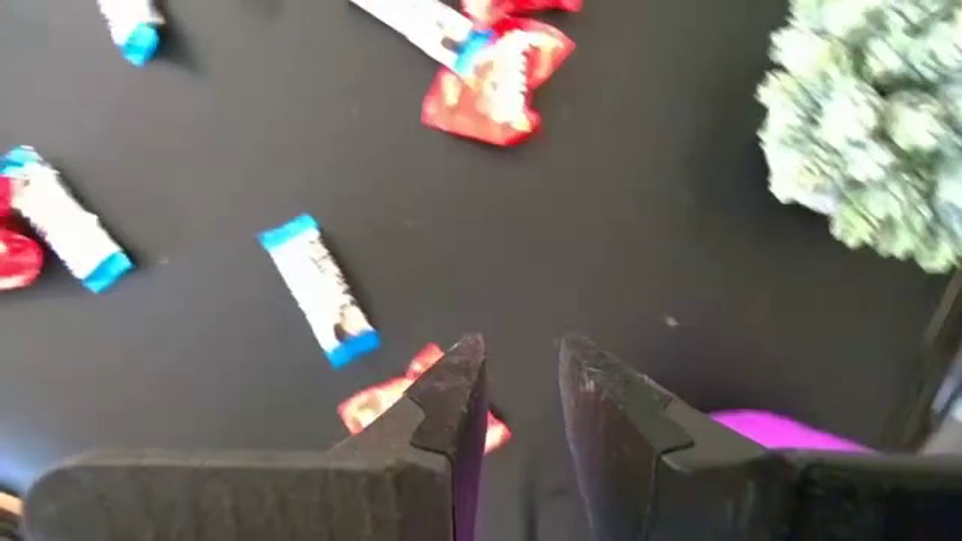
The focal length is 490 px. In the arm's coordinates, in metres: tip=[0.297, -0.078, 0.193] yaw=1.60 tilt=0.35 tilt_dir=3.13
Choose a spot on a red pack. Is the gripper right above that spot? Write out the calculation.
Red pack: at (475, 105)
Spot straight below the gripper: (497, 306)
Offset right in the picture ≈ -0.013 m
Offset up in the picture ≈ 0.123 m
Picture right, in the arm's axes = (cos(yaw), sin(yaw)) = (cos(1.60), sin(1.60)) = (-0.029, 1.000)
Picture up, in the arm's axes = (-sin(yaw), cos(yaw)) = (-1.000, -0.029)
Move = offset right × picture right + offset up × picture up = -0.013 × (-0.029, 1.000) + 0.123 × (-1.000, -0.029) = (-0.123, -0.017) m
Target = tip + move = (0.297, -0.078) + (-0.123, -0.017) = (0.174, -0.095) m
Distance to move = √((-0.123)² + (-0.017)²) = 0.124 m
Lined up (within 0.02 m)? 0.124 ≥ 0.02, so no
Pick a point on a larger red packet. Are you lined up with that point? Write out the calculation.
Larger red packet: at (363, 408)
Spot straight below the gripper: (497, 306)
Offset right in the picture ≈ -0.086 m
Offset up in the picture ≈ -0.064 m
Picture right, in the arm's axes = (cos(yaw), sin(yaw)) = (cos(1.60), sin(1.60)) = (-0.029, 1.000)
Picture up, in the arm's axes = (-sin(yaw), cos(yaw)) = (-1.000, -0.029)
Move = offset right × picture right + offset up × picture up = -0.086 × (-0.029, 1.000) + (-0.064) × (-1.000, -0.029) = (0.066, -0.084) m
Target = tip + move = (0.297, -0.078) + (0.066, -0.084) = (0.363, -0.162) m
Distance to move = √(0.066² + (-0.084)²) = 0.107 m
Lined up (within 0.02 m)? 0.107 ≥ 0.02, so no
